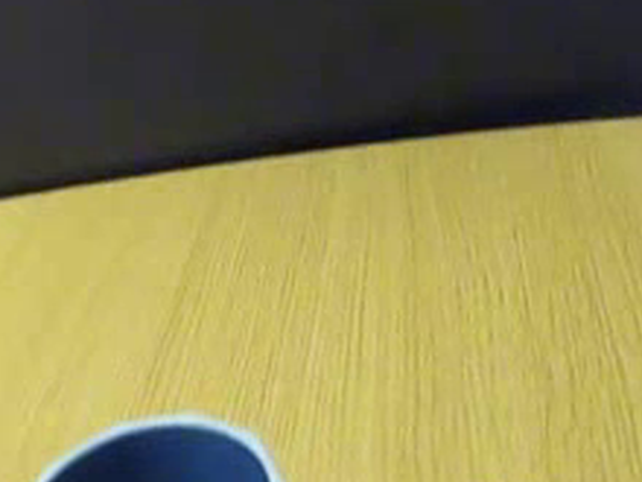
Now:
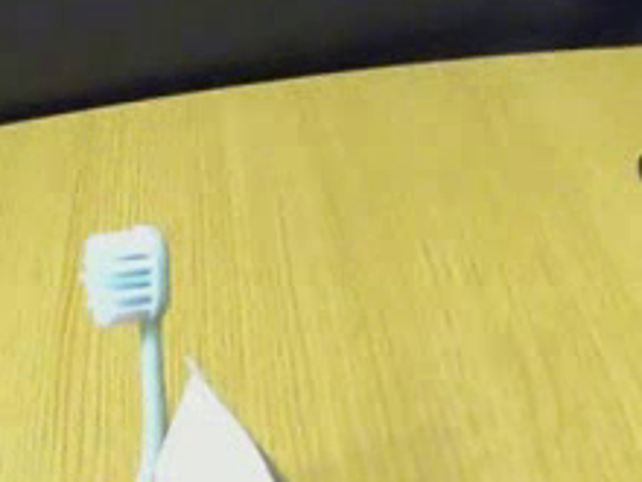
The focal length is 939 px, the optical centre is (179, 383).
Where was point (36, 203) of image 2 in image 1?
[166, 238]
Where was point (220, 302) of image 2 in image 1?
[297, 320]
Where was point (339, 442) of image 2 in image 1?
[371, 438]
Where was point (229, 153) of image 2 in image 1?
[338, 199]
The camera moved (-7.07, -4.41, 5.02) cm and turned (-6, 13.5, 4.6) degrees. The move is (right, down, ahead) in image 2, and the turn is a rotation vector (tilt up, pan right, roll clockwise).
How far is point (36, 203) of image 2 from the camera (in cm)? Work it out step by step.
Same point in image 1: (166, 238)
Lens distortion: too large to triangulate
Estimated depth ≈ 46.9 cm
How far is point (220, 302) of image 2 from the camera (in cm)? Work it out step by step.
Same point in image 1: (297, 320)
Lens distortion: too large to triangulate
Estimated depth ≈ 39.7 cm
